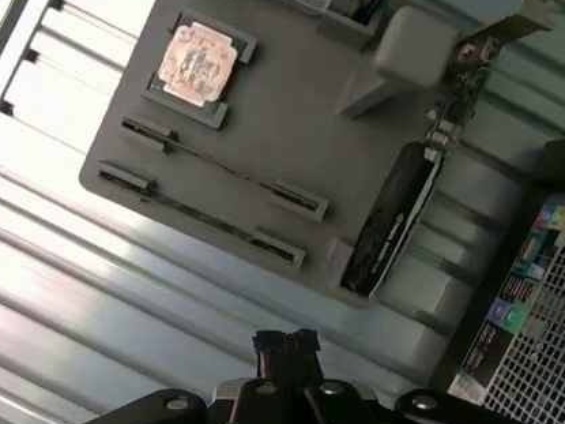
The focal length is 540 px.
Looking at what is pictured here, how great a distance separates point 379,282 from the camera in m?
0.299

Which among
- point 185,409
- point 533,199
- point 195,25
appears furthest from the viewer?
point 533,199

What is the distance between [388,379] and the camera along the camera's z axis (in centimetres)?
38.2

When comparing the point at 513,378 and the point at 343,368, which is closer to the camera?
the point at 513,378

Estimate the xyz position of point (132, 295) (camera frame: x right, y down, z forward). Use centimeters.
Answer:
(-10.4, 5.7, 36.9)

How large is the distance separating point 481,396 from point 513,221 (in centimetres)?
11.6

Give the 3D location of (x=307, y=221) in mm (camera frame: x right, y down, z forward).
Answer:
(16, 6, 363)

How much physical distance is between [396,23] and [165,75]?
168 millimetres

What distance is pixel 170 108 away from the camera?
0.345 metres

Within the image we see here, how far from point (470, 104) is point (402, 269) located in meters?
0.132

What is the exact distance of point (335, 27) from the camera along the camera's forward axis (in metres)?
0.337

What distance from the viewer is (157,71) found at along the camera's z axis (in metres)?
0.342

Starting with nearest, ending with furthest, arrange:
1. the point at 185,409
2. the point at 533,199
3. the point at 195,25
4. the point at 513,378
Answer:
the point at 185,409 < the point at 513,378 < the point at 195,25 < the point at 533,199

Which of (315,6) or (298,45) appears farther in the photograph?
(298,45)

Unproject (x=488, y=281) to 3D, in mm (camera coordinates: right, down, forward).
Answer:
(138, 46, 368)

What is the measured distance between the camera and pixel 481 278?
14.52 inches

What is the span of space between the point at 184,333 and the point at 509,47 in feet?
0.994

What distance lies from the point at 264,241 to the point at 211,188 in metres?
0.052

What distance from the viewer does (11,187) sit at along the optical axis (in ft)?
1.184

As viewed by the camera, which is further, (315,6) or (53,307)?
(53,307)

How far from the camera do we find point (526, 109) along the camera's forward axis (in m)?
0.380

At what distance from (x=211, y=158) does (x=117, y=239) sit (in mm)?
86

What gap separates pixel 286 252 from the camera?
1.148ft
